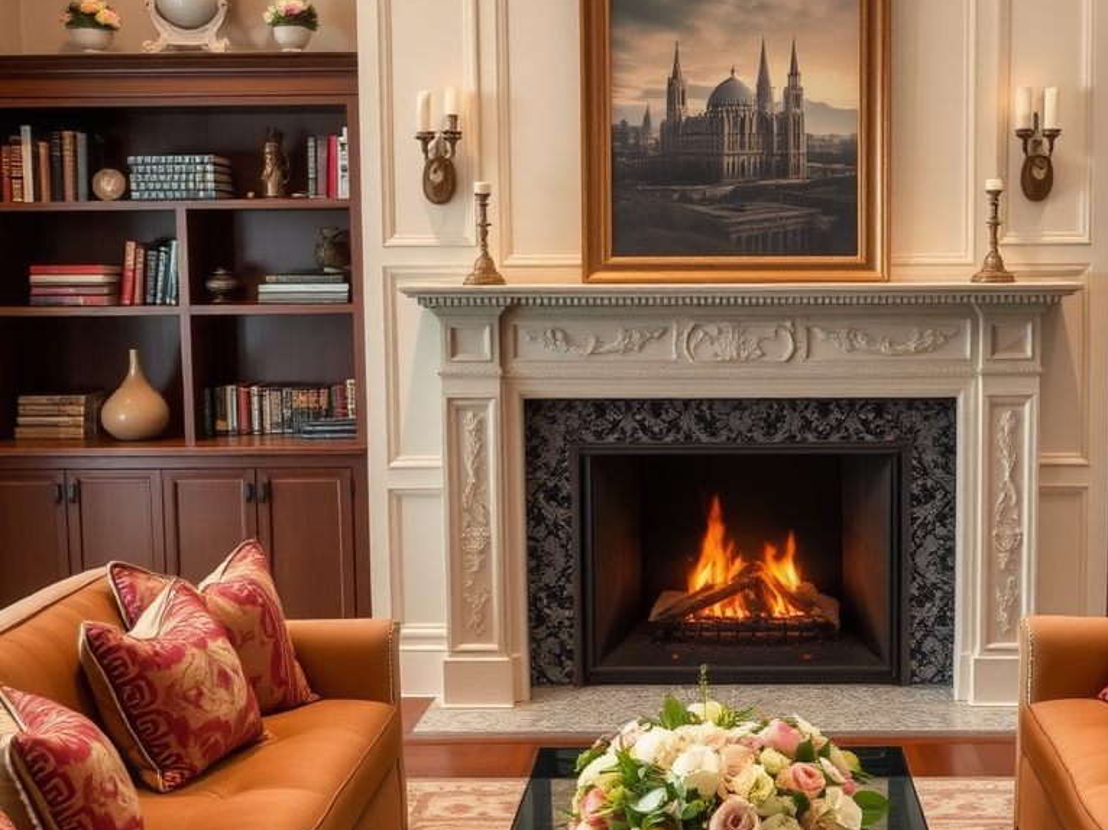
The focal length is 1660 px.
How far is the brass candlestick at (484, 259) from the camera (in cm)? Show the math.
Endpoints: (485, 180), (484, 286)
Physical size ≈ 33.4 cm
Size in the image = √((485 − 484)² + (286 − 180)²) = 106 px
Distance from the camera = focal length × physical size ÷ size in the image = 1660 × 33.4 ÷ 106 = 523.1 cm
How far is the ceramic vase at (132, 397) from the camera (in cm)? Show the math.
Endpoints: (133, 349), (133, 442)
Physical size ≈ 31.6 cm
Size in the image = 442 − 349 = 93 px
Distance from the camera = focal length × physical size ÷ size in the image = 1660 × 31.6 ÷ 93 = 564.0 cm
